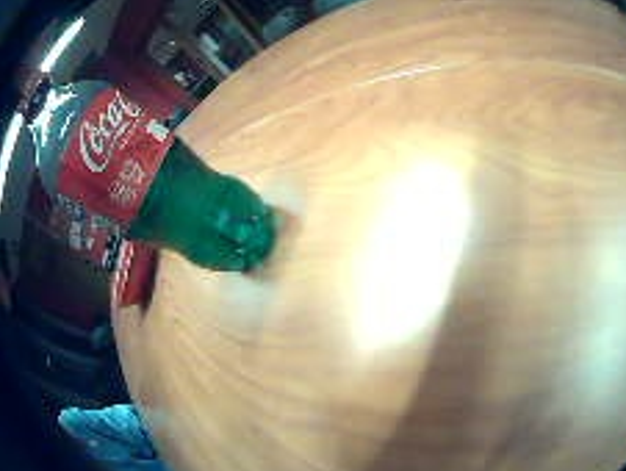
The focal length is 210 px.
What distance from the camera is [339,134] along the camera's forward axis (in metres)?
0.142

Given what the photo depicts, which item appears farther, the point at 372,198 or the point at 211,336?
the point at 211,336

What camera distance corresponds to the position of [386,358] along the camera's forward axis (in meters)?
0.075

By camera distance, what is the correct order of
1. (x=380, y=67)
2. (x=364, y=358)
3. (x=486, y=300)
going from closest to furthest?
(x=486, y=300), (x=364, y=358), (x=380, y=67)

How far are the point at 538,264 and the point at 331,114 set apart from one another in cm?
17.4

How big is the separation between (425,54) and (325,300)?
0.205m

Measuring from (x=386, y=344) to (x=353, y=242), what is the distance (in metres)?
0.051

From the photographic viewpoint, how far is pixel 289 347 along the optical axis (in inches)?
4.22

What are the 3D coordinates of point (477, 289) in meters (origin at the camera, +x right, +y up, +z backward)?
(0.060, -0.021, -0.061)

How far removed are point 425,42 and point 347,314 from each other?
23.3cm

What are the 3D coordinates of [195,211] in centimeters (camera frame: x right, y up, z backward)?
(-6.6, 1.2, -11.1)

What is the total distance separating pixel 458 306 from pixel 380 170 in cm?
8.0

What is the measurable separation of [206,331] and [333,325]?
4.95 inches

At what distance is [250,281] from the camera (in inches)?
5.66

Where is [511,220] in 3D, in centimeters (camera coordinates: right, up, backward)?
(7.8, 0.5, -5.9)

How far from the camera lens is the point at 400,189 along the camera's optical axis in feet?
0.317

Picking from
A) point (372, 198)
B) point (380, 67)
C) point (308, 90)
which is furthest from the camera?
point (308, 90)

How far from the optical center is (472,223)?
0.070m

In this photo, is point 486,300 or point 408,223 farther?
point 408,223

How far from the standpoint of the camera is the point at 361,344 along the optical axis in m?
0.084

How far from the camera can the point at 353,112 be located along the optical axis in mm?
143

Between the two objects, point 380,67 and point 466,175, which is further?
point 380,67

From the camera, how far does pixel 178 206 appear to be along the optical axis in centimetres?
10.4
